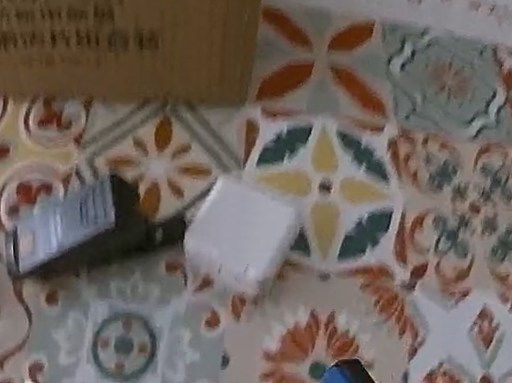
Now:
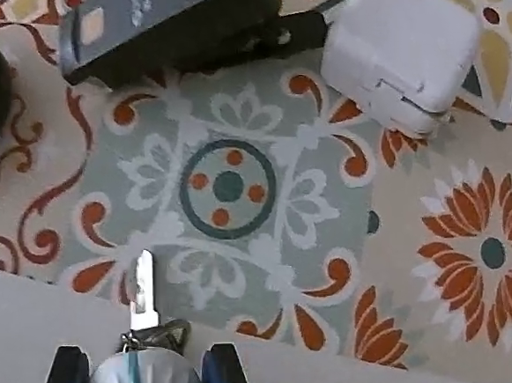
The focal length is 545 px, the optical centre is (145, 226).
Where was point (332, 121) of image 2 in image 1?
[195, 292]
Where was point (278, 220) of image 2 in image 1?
[158, 365]
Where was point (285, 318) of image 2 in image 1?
out of view
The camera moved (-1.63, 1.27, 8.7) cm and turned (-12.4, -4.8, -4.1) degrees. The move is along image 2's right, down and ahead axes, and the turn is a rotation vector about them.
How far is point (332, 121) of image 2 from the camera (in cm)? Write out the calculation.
Match in image 1: (195, 292)
Lens distortion: too large to triangulate
Depth by eye: about 16.8 cm
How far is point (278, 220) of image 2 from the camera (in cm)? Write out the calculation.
Match in image 1: (158, 365)
Lens distortion: small
Corrected for the turn = (158, 365) rotated by (12.4, 4.8, 4.1) degrees = (197, 247)
Shift in x = 197 - 278 = -81 px
Pixels from centre = 197 - 145 = 52 px
Depth = (focal length * move right - pixels from centre * move ahead) / shift = (545 * (-1.63) - 52 * 8.7) / (-81) = (-888.35 - 452.4) / (-81) = -1340.75 / (-81) = 16.6 cm
